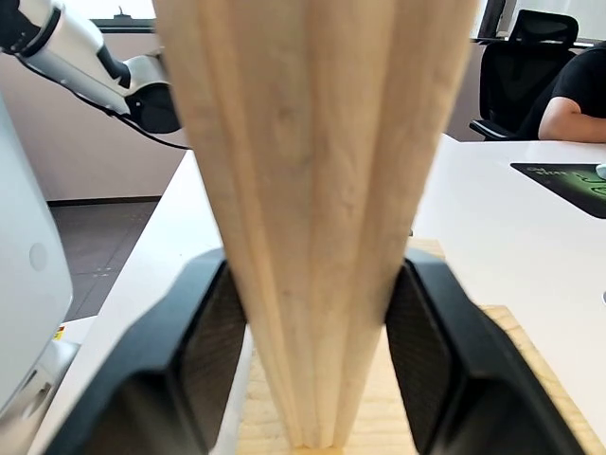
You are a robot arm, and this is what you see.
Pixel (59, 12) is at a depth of 26 centimetres.
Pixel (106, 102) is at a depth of 33 centimetres.
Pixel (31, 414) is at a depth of 22 centimetres.
